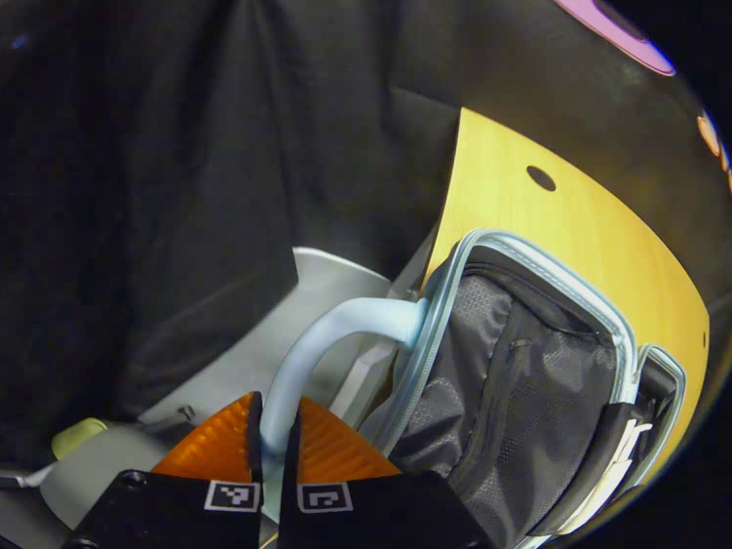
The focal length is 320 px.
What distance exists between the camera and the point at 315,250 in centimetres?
107.8

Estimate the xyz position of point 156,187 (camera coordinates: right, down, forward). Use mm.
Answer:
(-334, -167, 408)

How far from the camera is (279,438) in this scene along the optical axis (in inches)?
3.83

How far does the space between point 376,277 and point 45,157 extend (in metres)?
1.020

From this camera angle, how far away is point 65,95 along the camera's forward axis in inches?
5.82

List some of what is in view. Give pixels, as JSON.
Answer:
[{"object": "pale grey floor", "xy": [291, 334]}]

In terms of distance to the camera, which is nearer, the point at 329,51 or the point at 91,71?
the point at 91,71

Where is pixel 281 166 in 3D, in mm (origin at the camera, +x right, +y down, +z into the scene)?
(-189, -294, 680)

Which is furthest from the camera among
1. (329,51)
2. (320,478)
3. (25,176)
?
(329,51)

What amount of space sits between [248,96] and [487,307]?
55.9 cm

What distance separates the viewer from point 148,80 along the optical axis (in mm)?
258

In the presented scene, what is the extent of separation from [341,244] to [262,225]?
13.29 inches

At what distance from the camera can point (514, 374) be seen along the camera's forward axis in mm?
202

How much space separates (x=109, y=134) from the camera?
0.254m

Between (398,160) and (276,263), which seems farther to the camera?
(276,263)

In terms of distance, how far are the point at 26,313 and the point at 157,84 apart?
0.404m

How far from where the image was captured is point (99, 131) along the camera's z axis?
0.233 meters

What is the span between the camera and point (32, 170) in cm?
15.7
